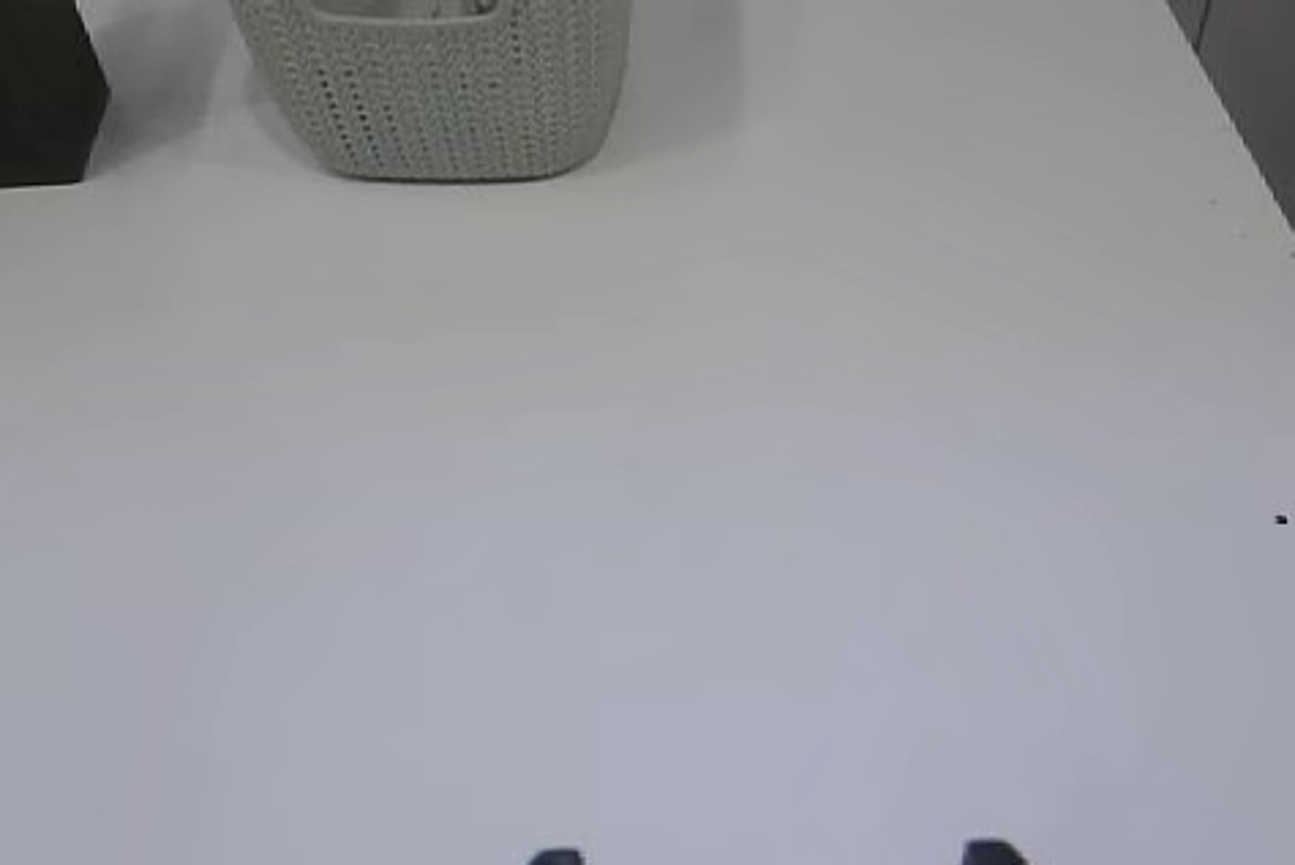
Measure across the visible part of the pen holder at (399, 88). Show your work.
Physical span ≈ 13.5 cm
Edges: (271, 90), (620, 90)
Span in the image = 620 - 271 = 349 px
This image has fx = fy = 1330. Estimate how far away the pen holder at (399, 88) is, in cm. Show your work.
Distance from the camera = focal length × physical span / span in the image = 1330 × 13.5 / 349 = 51.4 cm
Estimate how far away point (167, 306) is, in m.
0.500
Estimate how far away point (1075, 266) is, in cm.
52.6
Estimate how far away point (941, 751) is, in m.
0.385
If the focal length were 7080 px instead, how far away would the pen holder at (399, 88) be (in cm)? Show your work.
Distance from the camera = focal length × physical span / span in the image = 7080 × 13.5 / 349 = 273.9 cm
